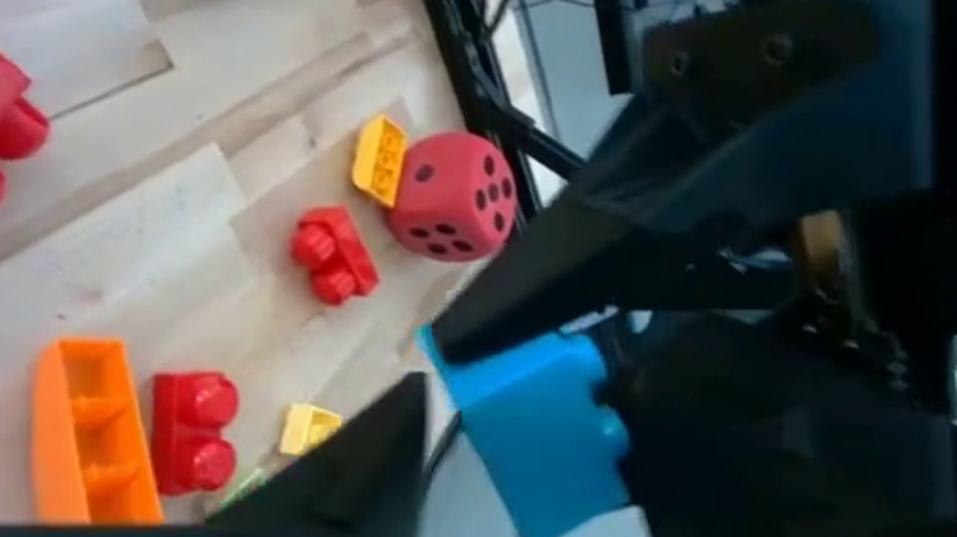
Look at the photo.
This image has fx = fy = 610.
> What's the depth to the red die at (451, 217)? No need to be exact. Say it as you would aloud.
Eighteen inches.
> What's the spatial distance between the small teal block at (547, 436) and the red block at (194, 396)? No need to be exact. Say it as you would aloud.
Ten inches.
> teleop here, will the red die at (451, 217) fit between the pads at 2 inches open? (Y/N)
N.
